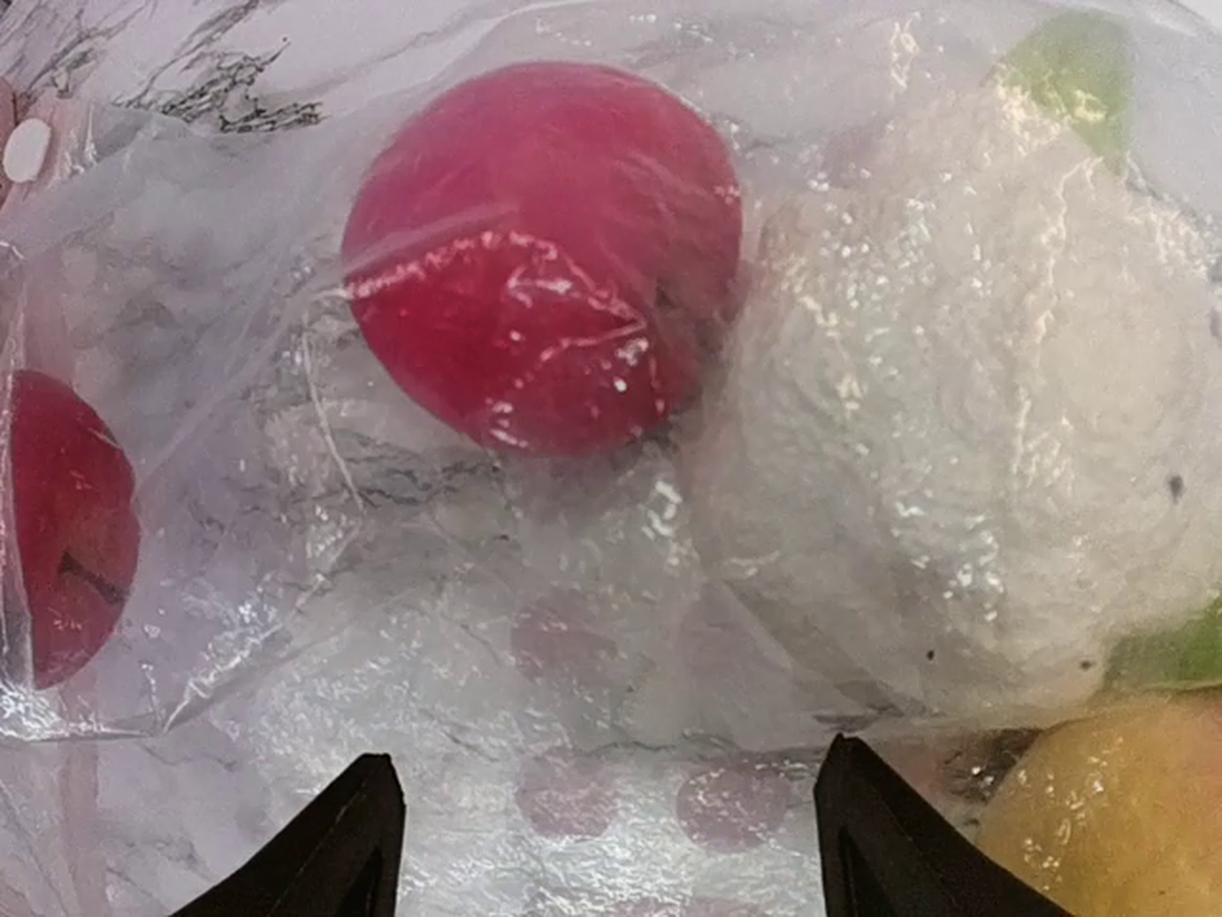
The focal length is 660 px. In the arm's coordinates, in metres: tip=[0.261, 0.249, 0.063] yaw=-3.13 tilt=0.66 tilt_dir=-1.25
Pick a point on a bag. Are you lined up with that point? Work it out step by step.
Bag: pixel (382, 631)
Where the gripper would land, going straight down: (659, 710)
Offset right in the image ≈ -0.074 m
Offset up in the image ≈ 0.016 m
Image right, in the arm's axes = (cos(yaw), sin(yaw)) = (cos(-3.13), sin(-3.13)) = (-1.000, -0.012)
Image up, in the arm's axes = (-sin(yaw), cos(yaw)) = (0.012, -1.000)
Move = offset right * image right + offset up * image up = -0.074 * (-1.000, -0.012) + 0.016 * (0.012, -1.000) = (0.074, -0.015) m
Target = tip + move = (0.261, 0.249) + (0.074, -0.015) = (0.335, 0.234) m
Length of the move = sqrt(0.074^2 + (-0.015)^2) = 0.076 m
Lined up (within 0.02 m)? 0.076 >= 0.02, so no
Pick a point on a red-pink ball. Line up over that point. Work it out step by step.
Red-pink ball: pixel (545, 249)
Where the gripper would land, going straight down: (659, 710)
Offset right in the image ≈ -0.006 m
Offset up in the image ≈ 0.079 m
Image right, in the arm's axes = (cos(yaw), sin(yaw)) = (cos(-3.13), sin(-3.13)) = (-1.000, -0.012)
Image up, in the arm's axes = (-sin(yaw), cos(yaw)) = (0.012, -1.000)
Move = offset right * image right + offset up * image up = -0.006 * (-1.000, -0.012) + 0.079 * (0.012, -1.000) = (0.007, -0.079) m
Target = tip + move = (0.261, 0.249) + (0.007, -0.079) = (0.268, 0.170) m
Length of the move = sqrt(0.007^2 + (-0.079)^2) = 0.079 m
Already lined up (within 0.02 m)? 0.079 >= 0.02, so no
